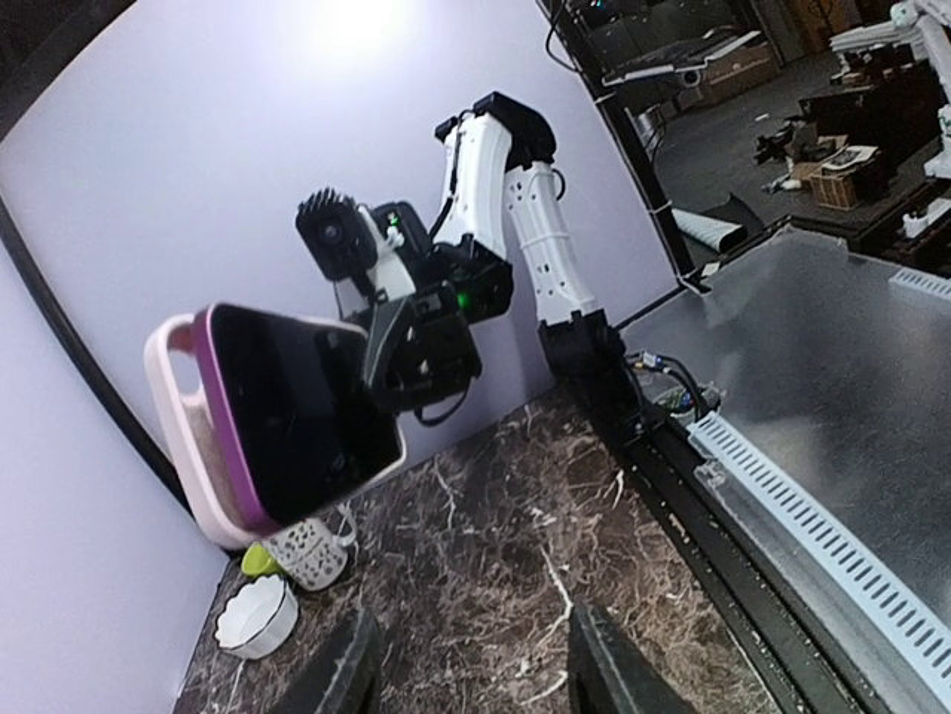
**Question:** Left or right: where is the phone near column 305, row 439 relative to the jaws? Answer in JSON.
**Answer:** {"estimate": "left"}

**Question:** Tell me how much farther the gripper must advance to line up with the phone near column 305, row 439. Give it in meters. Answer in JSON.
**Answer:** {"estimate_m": 0.078}

